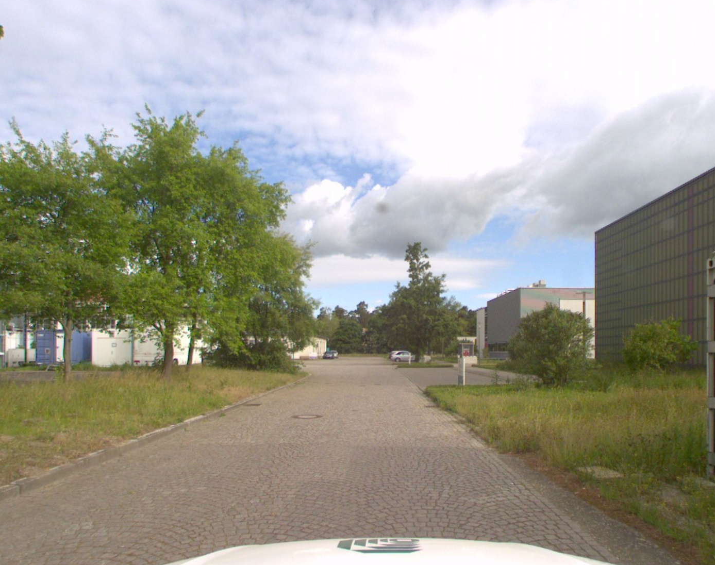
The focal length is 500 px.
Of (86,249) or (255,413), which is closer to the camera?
(255,413)

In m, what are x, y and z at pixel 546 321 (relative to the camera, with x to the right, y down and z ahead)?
(6.86, 1.44, 17.94)

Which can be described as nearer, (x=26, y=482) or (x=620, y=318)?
(x=26, y=482)

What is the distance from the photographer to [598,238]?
37.8 metres

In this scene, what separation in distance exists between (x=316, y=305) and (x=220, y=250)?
22.9 feet

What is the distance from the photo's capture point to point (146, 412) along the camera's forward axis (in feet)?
34.8

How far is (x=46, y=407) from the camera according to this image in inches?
381

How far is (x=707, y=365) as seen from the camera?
18.2 ft

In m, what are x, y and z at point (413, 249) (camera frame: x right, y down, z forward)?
(6.42, -3.47, 58.18)

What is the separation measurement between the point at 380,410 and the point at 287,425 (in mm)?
3680

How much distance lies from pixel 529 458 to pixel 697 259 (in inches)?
969

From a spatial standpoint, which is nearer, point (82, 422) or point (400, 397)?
point (82, 422)

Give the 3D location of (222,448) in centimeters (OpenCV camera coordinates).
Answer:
(-223, 273, 805)

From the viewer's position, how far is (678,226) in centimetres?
2774

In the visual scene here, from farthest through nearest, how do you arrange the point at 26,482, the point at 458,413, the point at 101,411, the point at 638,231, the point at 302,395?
the point at 638,231, the point at 302,395, the point at 458,413, the point at 101,411, the point at 26,482

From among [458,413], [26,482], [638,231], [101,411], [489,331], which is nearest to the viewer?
[26,482]

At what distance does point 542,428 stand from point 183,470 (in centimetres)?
499

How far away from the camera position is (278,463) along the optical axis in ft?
22.0

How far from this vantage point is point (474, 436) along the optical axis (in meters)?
8.84

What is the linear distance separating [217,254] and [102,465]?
14.4 m

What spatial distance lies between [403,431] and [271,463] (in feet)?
11.8

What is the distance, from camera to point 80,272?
14741 millimetres

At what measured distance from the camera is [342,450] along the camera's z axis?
7.49m
